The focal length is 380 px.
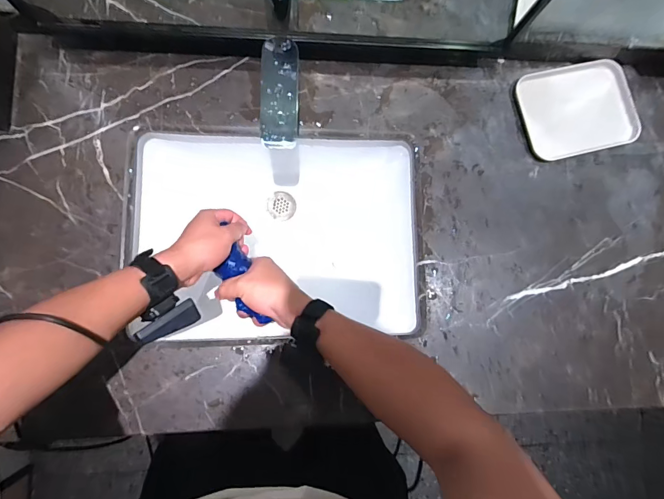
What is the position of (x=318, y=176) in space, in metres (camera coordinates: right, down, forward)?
(-0.028, -0.145, 0.759)

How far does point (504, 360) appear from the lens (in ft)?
1.95

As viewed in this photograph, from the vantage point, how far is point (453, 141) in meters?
0.63

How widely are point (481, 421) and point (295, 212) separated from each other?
0.53m

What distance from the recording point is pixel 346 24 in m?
0.63

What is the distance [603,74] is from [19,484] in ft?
6.00

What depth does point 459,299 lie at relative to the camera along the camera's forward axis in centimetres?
59.9

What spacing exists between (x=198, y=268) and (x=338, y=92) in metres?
0.36

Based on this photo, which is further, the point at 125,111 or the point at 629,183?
the point at 629,183

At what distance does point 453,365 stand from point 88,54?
729 mm

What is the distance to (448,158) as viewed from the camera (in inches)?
24.47

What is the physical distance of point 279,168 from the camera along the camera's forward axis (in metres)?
0.73

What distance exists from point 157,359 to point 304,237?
344mm

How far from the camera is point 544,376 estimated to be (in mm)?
604

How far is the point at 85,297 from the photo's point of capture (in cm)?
35.8

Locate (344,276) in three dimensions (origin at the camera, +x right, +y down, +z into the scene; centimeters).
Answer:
(2.3, 5.0, 71.1)

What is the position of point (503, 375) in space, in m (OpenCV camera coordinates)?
(0.264, 0.195, 0.590)

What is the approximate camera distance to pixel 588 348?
0.61m

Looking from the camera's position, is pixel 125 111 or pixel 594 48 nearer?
pixel 125 111

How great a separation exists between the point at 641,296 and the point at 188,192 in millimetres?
805

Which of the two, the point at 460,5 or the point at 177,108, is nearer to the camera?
the point at 177,108
